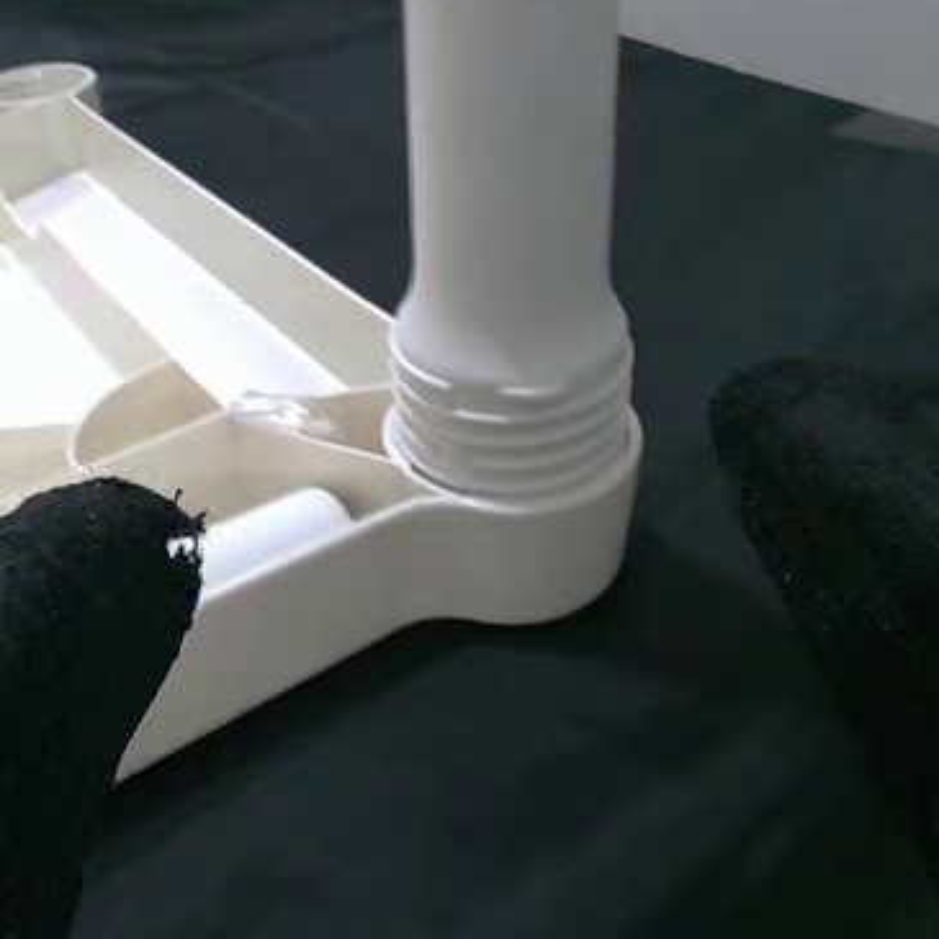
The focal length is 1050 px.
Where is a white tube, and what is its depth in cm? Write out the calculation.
Position in the image: (510, 333)
Edges: (412, 151), (610, 151)
Apparent span = 610 - 412 = 198 px
Actual span ≈ 3.3 cm
Depth = focal length · actual span / apparent span = 1050 · 3.3 / 198 = 17.5 cm
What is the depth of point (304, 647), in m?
0.193
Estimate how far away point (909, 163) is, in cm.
37.0
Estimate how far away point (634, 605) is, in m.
0.210
